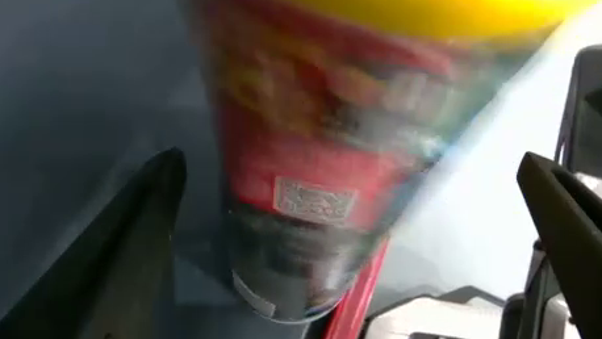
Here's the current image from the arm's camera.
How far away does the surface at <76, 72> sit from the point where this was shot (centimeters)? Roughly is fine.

27 cm, roughly.

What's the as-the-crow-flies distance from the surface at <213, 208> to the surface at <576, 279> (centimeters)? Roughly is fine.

The distance is about 18 cm.

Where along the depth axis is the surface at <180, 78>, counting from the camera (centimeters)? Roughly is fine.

Depth: 28 cm.

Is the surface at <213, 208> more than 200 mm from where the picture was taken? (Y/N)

Y

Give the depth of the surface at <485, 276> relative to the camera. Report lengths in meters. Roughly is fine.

That's 1.22 m.

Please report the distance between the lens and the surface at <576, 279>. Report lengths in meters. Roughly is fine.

About 0.10 m from the camera.

